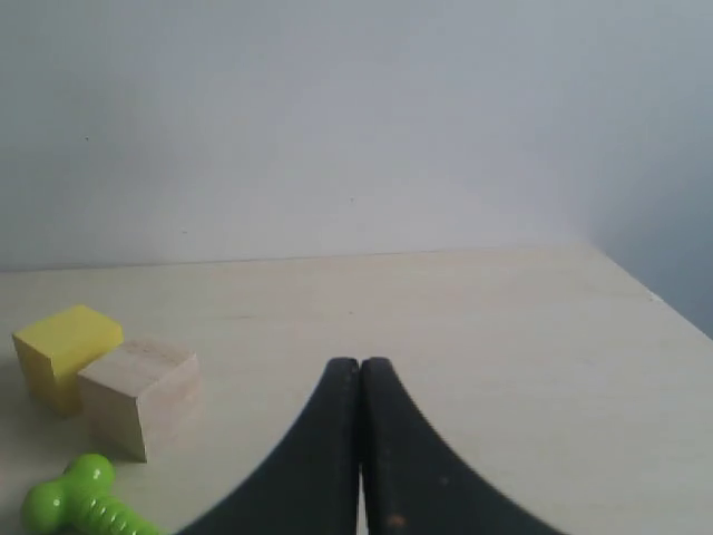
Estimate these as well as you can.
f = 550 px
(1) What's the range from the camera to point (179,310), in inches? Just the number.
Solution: 23.8
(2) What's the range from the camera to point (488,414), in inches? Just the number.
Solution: 17.7
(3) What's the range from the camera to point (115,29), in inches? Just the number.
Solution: 23.3
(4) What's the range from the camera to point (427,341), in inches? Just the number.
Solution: 21.5
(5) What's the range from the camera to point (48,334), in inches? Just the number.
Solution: 17.8
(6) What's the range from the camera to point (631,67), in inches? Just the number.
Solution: 25.8
